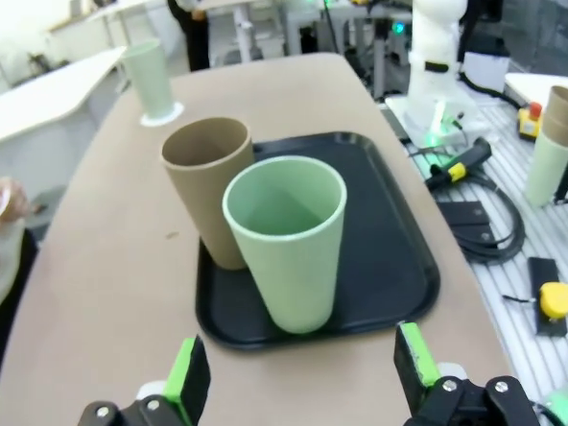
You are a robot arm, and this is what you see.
dist the mint cup at [292, 245] to pixel [75, 138]? Measure in cm.

128.4 centimeters.

Please estimate how far pixel [10, 27] lies from pixel [153, 220]. Measure in cm.

504.3 centimeters.

Between the mint cup at [292, 245] and pixel [75, 138], which is at greater depth?

Pixel [75, 138].

Give me the range from the camera to pixel [153, 220]. Measure in cm.

47.6 centimeters.

